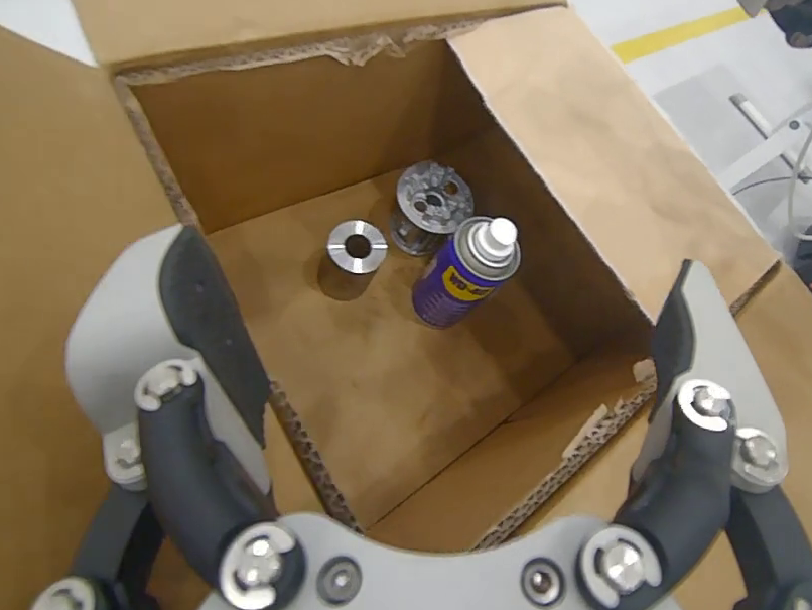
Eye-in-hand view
- Give me the width of the blue spray can, please.
A: 8.6 centimetres B: 4.2 centimetres
- B
- Let me know the depth of the blue spray can.
A: 245.1 centimetres B: 29.4 centimetres C: 120.9 centimetres D: 59.7 centimetres
- B
